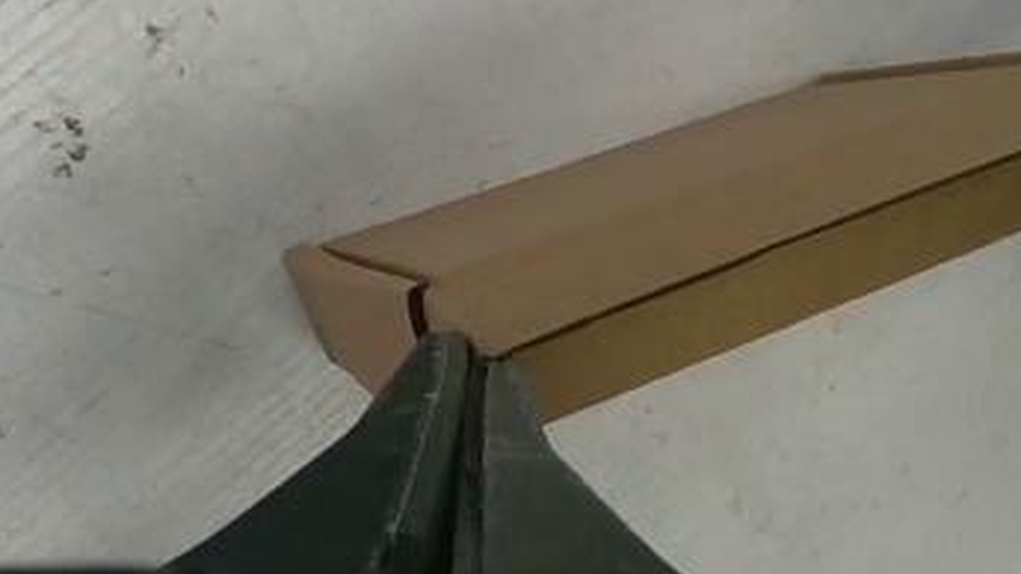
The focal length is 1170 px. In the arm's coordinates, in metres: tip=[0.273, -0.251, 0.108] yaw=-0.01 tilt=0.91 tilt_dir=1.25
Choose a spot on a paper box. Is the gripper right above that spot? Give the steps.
Paper box: at (750, 241)
Going straight down, the gripper lands at: (362, 324)
Error right in the image ≈ 0.045 m
Error up in the image ≈ 0.016 m
Image right, in the arm's axes = (cos(yaw), sin(yaw)) = (cos(-0.01), sin(-0.01)) = (1.000, -0.010)
Image up, in the arm's axes = (-sin(yaw), cos(yaw)) = (0.010, 1.000)
Move = error right · image right + error up · image up = 0.045 · (1.000, -0.010) + 0.016 · (0.010, 1.000) = (0.045, 0.016) m
New position = tip + move = (0.273, -0.251) + (0.045, 0.016) = (0.318, -0.235) m
Length of the move = √(0.045² + 0.016²) = 0.048 m
Lined up (within 0.02 m)? 0.048 ≥ 0.02, so no
